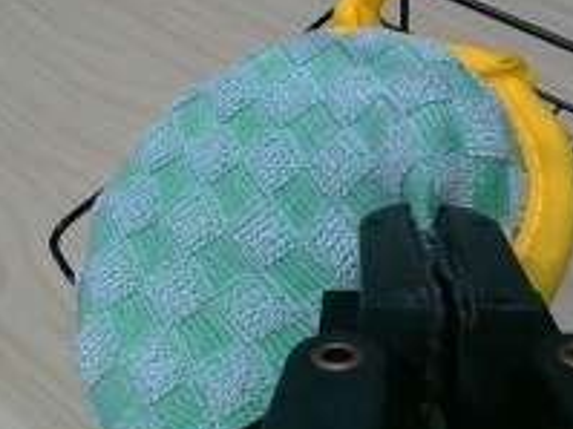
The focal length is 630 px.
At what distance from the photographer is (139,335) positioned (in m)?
0.129

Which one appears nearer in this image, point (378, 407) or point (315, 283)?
point (378, 407)

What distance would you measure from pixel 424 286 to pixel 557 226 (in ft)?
0.192

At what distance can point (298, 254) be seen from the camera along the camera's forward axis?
0.119 metres

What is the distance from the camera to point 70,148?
0.349 metres

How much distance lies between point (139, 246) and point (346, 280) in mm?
52

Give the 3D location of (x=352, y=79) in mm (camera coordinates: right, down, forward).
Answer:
(15, -30, 136)

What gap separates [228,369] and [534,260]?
63 millimetres

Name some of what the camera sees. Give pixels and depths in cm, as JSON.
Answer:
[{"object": "pot holder", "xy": [309, 202], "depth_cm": 12.3}]

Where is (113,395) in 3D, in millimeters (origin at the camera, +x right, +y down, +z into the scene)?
(-33, 35, 126)

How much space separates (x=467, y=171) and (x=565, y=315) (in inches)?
6.18

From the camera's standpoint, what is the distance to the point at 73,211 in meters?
0.315

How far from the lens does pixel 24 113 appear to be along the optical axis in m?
0.371

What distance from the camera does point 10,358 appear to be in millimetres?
279

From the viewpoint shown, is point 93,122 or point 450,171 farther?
point 93,122

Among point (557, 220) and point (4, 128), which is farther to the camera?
point (4, 128)

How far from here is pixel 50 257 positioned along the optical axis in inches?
12.10

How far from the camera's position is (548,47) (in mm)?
337
